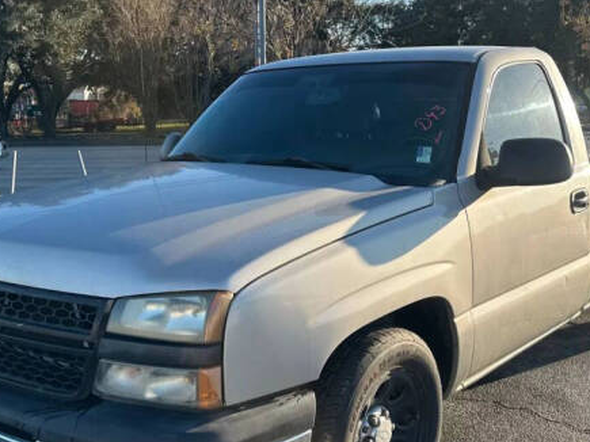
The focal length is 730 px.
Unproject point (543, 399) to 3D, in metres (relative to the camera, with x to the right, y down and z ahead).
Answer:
(1.47, 1.05, 4.28)

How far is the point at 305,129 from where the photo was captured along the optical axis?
371cm

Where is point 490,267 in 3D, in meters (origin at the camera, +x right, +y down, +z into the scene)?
(0.87, 0.21, 3.25)

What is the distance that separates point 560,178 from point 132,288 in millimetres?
1907

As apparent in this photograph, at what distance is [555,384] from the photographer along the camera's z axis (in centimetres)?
451

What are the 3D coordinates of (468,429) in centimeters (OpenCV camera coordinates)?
(93, 112, 390)

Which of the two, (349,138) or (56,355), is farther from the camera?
(349,138)

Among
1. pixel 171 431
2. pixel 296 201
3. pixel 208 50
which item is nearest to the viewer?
pixel 171 431

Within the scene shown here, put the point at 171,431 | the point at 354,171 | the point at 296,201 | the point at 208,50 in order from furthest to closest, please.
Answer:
the point at 208,50
the point at 354,171
the point at 296,201
the point at 171,431

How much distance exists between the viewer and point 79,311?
7.43 feet

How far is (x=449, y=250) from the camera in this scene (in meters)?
2.96

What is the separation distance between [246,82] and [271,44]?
1777 cm

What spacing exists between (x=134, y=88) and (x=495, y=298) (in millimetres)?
37167

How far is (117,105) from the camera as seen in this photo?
48.2 m

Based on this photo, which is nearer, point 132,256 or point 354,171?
point 132,256

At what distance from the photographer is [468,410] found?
163 inches

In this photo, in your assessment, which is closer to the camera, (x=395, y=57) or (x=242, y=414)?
(x=242, y=414)

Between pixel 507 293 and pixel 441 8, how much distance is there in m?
44.2

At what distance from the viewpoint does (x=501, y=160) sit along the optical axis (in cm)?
313

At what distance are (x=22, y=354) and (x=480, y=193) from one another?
1976 mm

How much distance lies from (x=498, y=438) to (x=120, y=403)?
2.32 metres

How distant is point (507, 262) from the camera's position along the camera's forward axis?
3376mm

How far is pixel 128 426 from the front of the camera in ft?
6.93
